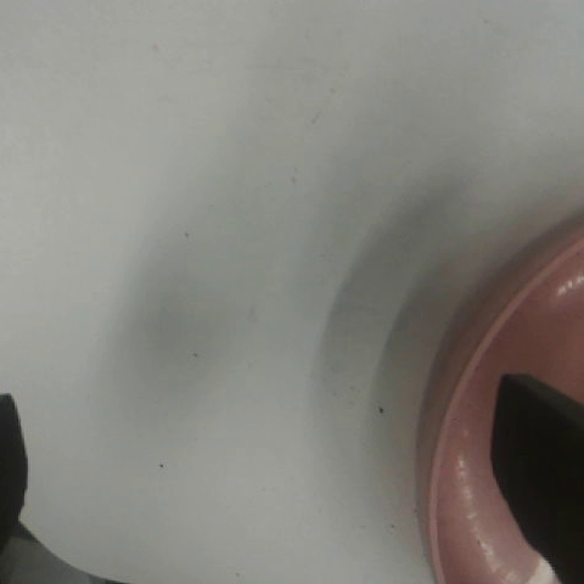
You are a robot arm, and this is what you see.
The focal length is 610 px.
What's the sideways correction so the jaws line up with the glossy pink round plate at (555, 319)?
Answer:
Approximately 12 centimetres right.
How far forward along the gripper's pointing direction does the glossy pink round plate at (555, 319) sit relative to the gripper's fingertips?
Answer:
Roughly 10 centimetres.
